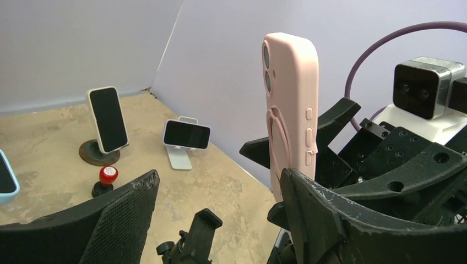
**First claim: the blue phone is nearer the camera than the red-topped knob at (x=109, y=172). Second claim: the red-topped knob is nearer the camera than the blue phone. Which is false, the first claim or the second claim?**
the second claim

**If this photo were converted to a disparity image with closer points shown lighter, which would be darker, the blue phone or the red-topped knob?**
the red-topped knob

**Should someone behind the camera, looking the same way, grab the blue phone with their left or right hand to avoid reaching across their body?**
left

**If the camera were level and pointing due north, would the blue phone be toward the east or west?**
west

